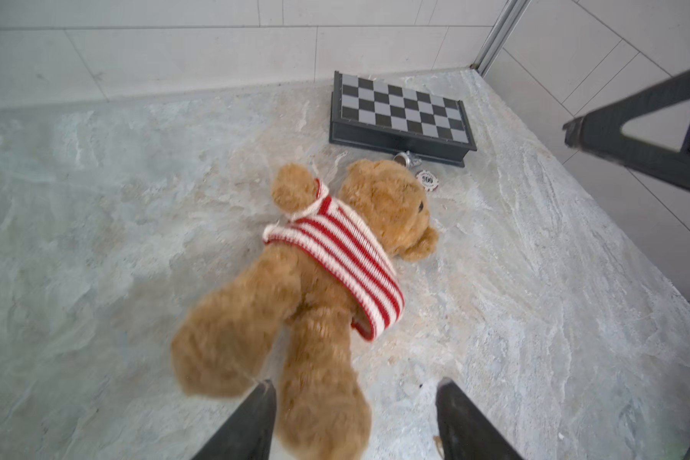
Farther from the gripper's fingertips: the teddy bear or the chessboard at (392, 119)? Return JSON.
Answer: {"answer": "chessboard"}
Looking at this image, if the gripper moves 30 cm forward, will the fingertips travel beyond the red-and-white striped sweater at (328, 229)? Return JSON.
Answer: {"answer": true}
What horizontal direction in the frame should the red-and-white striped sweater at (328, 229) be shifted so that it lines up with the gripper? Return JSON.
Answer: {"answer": "right"}
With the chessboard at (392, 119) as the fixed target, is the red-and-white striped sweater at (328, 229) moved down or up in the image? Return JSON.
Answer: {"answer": "up"}
